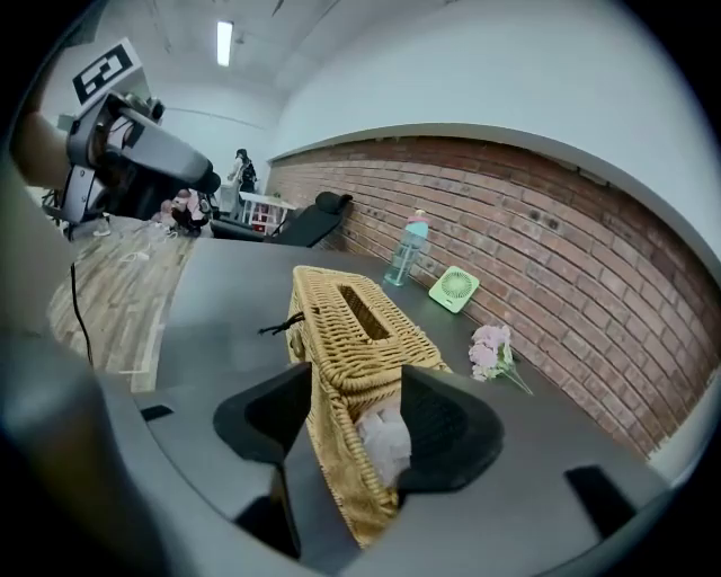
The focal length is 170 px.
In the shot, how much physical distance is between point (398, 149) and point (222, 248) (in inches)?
39.73

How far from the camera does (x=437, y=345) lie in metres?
0.358

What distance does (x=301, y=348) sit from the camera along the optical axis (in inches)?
5.88

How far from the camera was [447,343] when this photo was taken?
0.382 meters

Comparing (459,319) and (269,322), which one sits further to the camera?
(459,319)

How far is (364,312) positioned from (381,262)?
0.672 m

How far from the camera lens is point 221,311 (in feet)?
0.753

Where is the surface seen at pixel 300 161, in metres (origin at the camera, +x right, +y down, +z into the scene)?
(-0.783, -1.620, 1.884)

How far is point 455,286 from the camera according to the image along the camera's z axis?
1.965 ft

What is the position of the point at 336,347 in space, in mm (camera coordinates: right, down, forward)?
(-19, 51, 133)

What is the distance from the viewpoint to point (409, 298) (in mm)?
556

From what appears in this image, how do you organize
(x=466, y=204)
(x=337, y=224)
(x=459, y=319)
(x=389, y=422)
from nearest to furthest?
(x=389, y=422) < (x=459, y=319) < (x=466, y=204) < (x=337, y=224)

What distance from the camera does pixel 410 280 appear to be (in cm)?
75.0

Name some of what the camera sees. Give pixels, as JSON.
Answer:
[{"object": "black cord latch", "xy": [282, 327]}]

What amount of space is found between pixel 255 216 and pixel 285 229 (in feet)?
2.538

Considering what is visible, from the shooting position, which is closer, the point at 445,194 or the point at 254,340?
the point at 254,340

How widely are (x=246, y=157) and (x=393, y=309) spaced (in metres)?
4.301

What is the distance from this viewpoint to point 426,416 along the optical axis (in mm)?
67
